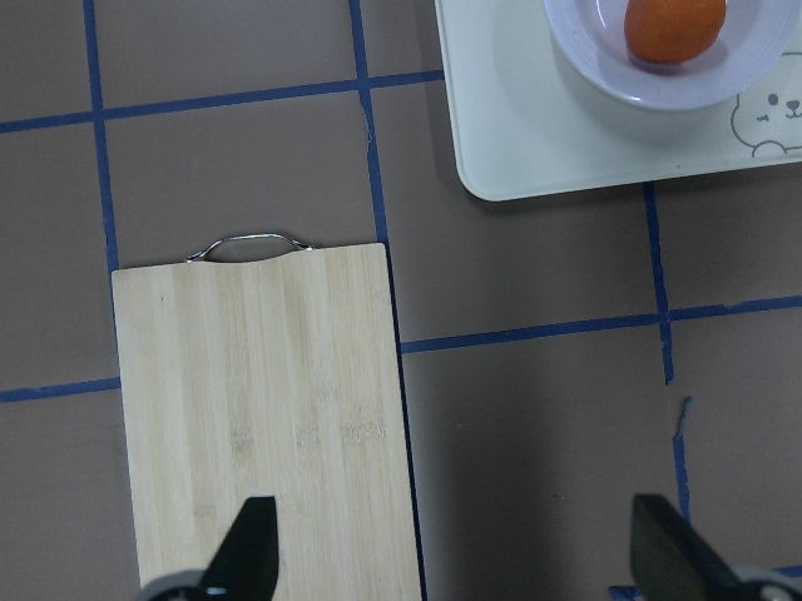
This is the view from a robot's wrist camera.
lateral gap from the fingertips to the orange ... right 0.188 metres
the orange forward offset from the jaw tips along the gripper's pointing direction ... 0.321 metres
